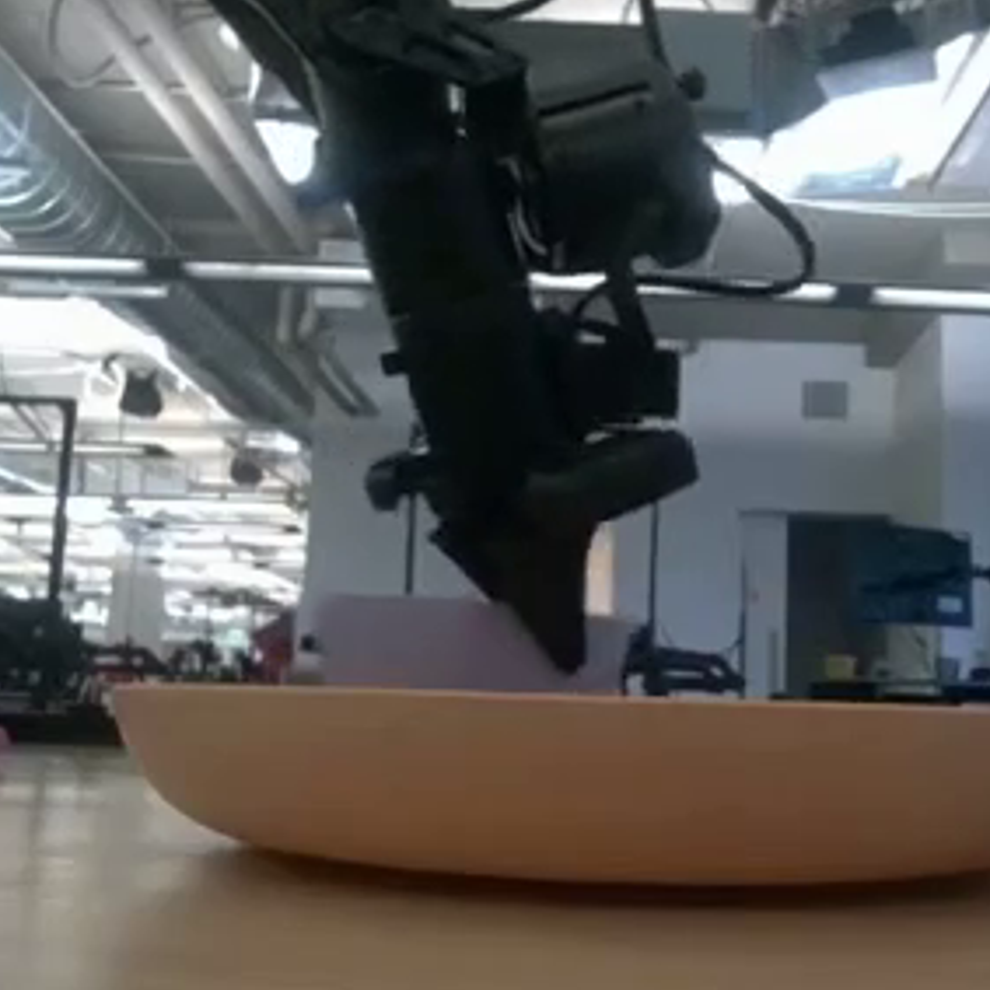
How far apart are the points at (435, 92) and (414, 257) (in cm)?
6.8
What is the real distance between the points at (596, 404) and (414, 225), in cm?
9.5
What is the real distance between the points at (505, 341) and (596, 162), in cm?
7.2
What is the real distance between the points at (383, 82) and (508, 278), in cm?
8.0
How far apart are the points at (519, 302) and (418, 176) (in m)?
0.057
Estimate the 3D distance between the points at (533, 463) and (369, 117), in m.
0.148
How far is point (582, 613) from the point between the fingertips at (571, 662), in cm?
2.5
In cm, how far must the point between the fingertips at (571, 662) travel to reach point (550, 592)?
4.0
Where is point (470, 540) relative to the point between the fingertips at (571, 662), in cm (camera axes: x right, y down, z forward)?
-4.0, -5.1, -2.4
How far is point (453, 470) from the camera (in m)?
0.439
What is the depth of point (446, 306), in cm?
41.6
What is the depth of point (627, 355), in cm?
46.1
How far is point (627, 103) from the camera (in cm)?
42.7
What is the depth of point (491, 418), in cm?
42.9
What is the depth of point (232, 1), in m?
0.431
